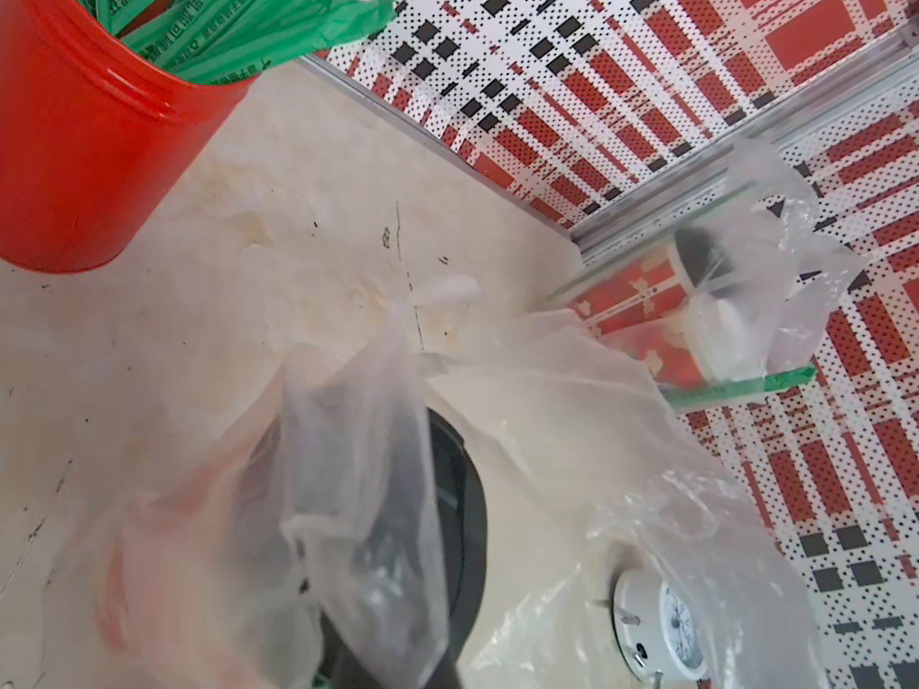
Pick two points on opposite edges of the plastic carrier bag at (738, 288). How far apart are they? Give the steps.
Real span ≈ 15.6 cm
Opposite edges: (670, 233), (814, 350)
Span in the image = sqrt((814 - 670)^2 + (350 - 233)^2) = 186 px
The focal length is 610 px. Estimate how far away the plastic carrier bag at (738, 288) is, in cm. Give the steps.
Distance = focal length * real span / span in the image = 610 * 15.6 / 186 = 51.2 cm
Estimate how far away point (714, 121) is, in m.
0.75
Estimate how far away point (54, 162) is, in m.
0.26
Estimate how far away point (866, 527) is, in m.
0.59
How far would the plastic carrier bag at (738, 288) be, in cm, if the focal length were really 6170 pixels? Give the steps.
Distance = focal length * real span / span in the image = 6170 * 15.6 / 186 = 517.5 cm
